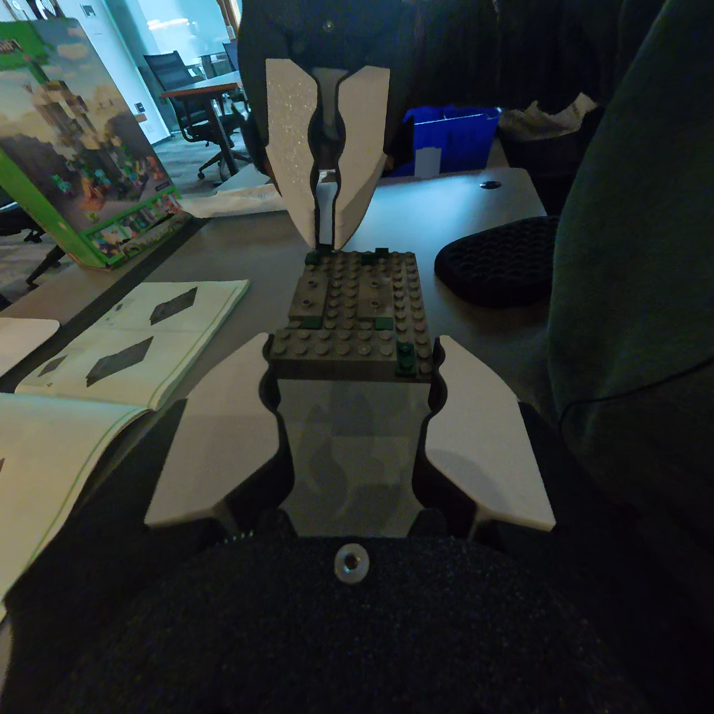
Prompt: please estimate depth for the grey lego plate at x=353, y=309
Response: That's 143 mm.

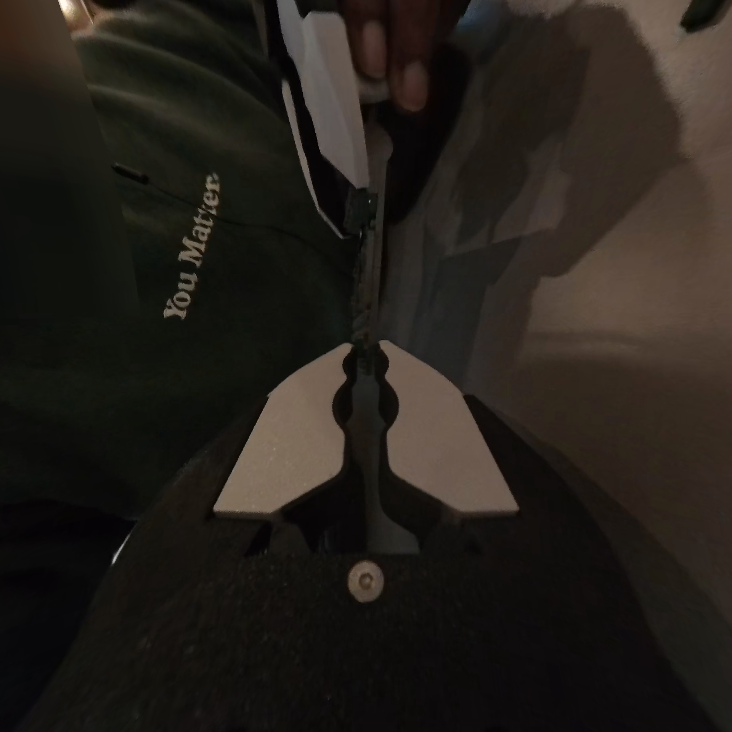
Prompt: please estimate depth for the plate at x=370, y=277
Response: That's 140 mm.

